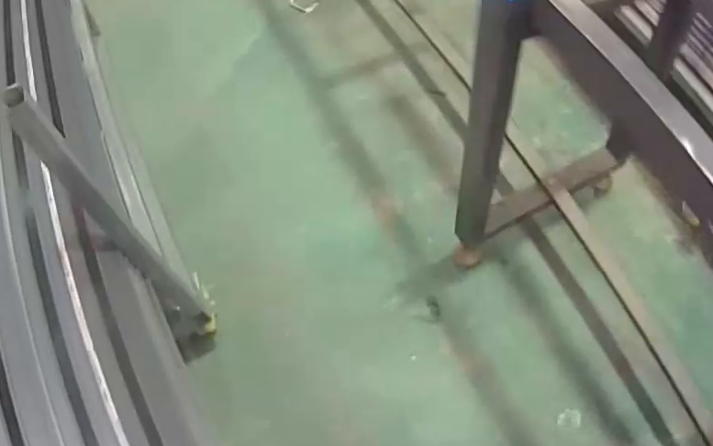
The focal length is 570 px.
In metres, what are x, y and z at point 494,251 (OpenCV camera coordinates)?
(0.389, 0.080, 1.564)

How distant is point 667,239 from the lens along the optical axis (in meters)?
1.563

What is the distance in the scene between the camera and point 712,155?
0.582 metres

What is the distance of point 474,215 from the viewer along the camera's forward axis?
130.8cm

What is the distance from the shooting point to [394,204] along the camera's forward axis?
1.707 meters

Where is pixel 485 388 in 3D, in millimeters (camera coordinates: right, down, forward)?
(329, 424, 1376)

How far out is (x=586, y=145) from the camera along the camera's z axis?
1744 mm

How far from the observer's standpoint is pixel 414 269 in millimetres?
1565

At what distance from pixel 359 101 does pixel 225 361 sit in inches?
37.60

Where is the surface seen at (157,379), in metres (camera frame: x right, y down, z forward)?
(-0.328, 0.253, 0.862)

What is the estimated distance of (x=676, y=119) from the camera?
0.611 m

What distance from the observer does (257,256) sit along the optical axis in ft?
5.409

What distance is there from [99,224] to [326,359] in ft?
2.425

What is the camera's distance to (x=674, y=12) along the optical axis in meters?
1.093
